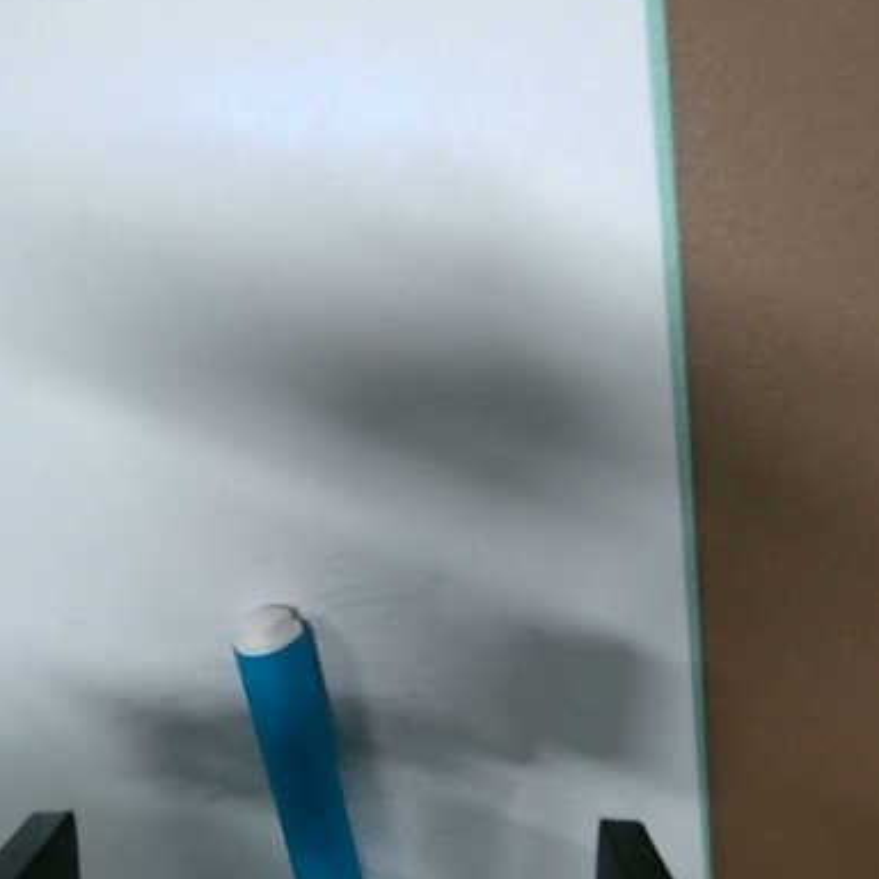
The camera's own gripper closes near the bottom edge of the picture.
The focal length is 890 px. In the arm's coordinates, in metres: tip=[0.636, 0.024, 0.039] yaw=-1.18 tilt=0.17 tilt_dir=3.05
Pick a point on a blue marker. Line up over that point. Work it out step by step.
Blue marker: pixel (278, 664)
Spot straight below the gripper: (369, 731)
Error right in the image ≈ -0.018 m
Error up in the image ≈ 0.022 m
Image right, in the arm's axes = (cos(yaw), sin(yaw)) = (cos(-1.18), sin(-1.18)) = (0.381, -0.925)
Image up, in the arm's axes = (-sin(yaw), cos(yaw)) = (0.925, 0.381)
Move = error right × image right + error up × image up = -0.018 × (0.381, -0.925) + 0.022 × (0.925, 0.381) = (0.013, 0.025) m
Goal = tip + move = (0.636, 0.024) + (0.013, 0.025) = (0.649, 0.049) m
Length of the move = √(0.013² + 0.025²) = 0.028 m
Lined up to begin with (within 0.02 m)? 0.028 ≥ 0.02, so no
